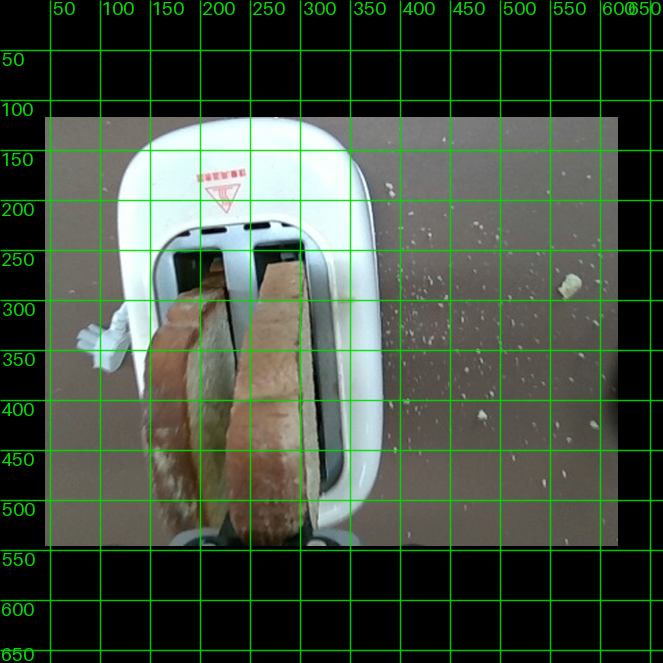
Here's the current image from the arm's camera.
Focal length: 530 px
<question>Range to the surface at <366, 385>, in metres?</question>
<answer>Maybe 0.271 m.</answer>
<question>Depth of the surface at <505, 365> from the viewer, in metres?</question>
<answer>Close to 0.428 m.</answer>
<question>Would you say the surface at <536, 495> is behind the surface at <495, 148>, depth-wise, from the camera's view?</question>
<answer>yes</answer>
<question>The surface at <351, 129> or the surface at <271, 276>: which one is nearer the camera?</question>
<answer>the surface at <271, 276></answer>
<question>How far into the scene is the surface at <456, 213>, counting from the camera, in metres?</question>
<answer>It's 0.401 m away.</answer>
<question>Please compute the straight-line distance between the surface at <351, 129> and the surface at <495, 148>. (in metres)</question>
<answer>approx 0.107 m</answer>
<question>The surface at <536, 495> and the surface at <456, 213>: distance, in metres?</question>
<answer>~0.244 m</answer>
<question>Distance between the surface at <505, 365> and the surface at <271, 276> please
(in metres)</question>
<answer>Roughly 0.274 m.</answer>
